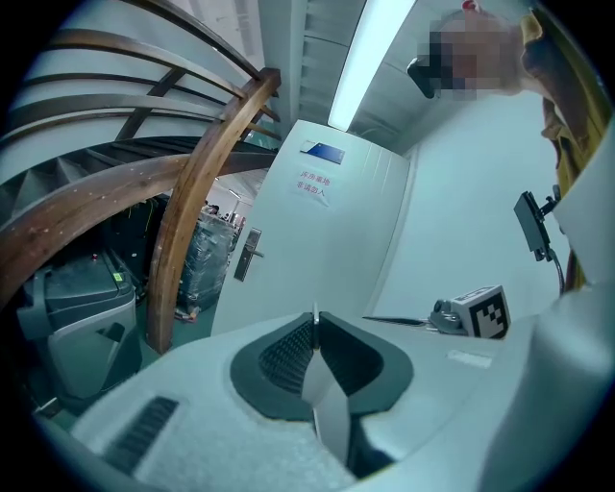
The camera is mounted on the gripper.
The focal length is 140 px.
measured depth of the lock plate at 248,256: 33 inches.
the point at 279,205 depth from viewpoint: 33 inches.
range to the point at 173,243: 25 inches.
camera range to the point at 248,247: 33 inches.
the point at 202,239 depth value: 45 inches.
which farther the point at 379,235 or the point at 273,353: The point at 379,235.
